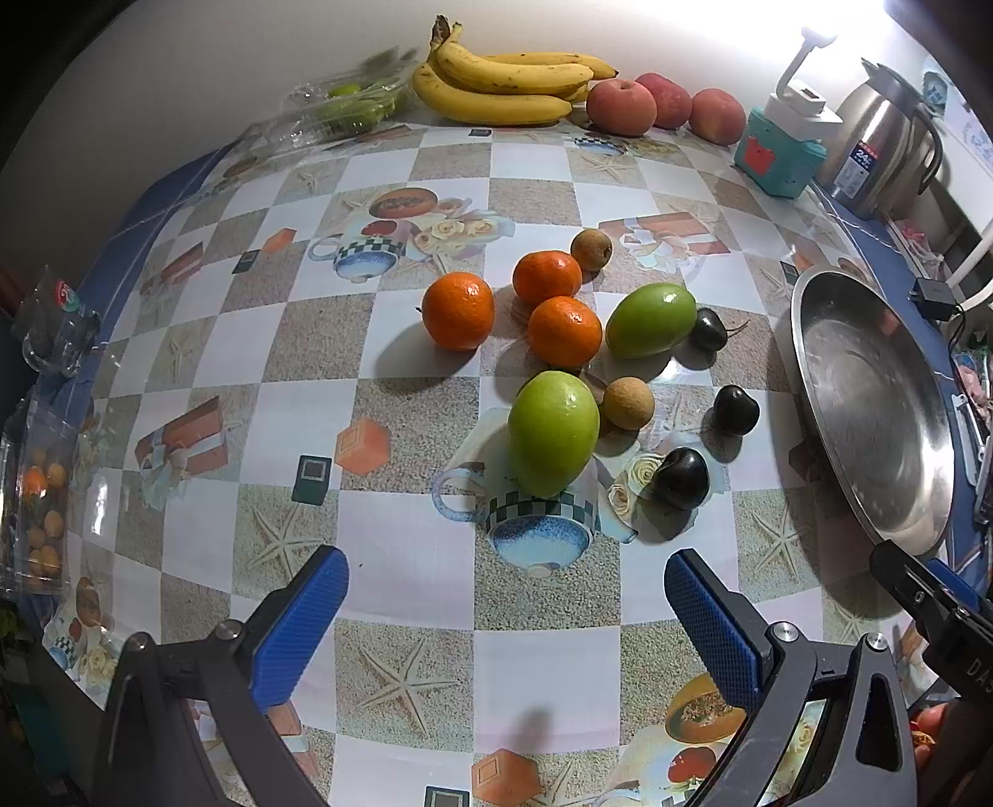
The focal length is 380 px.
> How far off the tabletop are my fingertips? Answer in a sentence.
The tips are 4.0 centimetres up.
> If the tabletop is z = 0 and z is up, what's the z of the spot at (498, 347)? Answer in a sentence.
Its height is 0.0 centimetres.
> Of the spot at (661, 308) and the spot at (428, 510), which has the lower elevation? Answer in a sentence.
The spot at (428, 510) is lower.
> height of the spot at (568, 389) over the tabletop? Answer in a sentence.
It's 3.3 centimetres up.
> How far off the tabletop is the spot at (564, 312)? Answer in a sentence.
It's 3.0 centimetres up.
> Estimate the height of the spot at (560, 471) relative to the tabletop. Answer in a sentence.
It's 2.5 centimetres up.
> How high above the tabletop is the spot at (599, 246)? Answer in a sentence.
Its height is 2.0 centimetres.
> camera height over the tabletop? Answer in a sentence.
The camera is at 17.5 centimetres.
